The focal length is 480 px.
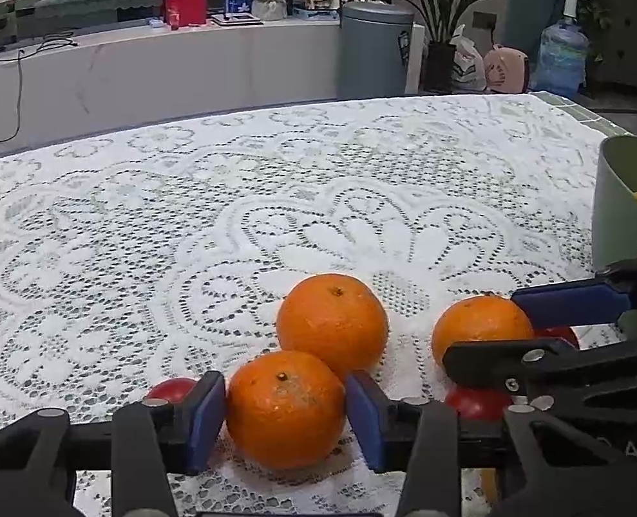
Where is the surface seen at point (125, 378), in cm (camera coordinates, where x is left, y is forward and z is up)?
(8.5, 19.5, -5.3)

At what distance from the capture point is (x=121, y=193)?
1.076ft

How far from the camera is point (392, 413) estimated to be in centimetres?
11.4

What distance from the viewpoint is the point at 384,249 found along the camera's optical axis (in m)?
0.291

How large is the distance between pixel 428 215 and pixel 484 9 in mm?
2398

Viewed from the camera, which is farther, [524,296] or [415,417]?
[524,296]

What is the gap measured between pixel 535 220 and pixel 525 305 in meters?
0.164

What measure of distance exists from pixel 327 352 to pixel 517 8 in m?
2.708

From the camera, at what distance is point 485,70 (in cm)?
214.3

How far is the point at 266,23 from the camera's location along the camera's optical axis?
61.89 inches

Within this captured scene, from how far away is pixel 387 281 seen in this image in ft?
0.857

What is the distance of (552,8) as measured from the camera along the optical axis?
227.9cm

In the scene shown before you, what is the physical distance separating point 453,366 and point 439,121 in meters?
0.374

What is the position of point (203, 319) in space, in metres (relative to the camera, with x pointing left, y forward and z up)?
(0.056, 0.231, -0.030)

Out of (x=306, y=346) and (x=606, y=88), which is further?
(x=606, y=88)

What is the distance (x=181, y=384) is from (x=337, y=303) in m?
0.068

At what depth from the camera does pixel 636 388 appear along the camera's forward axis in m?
0.096

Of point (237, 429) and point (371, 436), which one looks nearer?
point (371, 436)

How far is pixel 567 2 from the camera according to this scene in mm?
2052

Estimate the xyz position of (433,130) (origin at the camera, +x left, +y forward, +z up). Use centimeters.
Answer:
(-11.6, 46.4, 12.9)

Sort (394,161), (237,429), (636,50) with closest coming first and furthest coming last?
(237,429) → (394,161) → (636,50)

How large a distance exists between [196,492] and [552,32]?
267.4cm

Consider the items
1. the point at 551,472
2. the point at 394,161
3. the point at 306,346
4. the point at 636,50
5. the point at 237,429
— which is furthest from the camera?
the point at 636,50
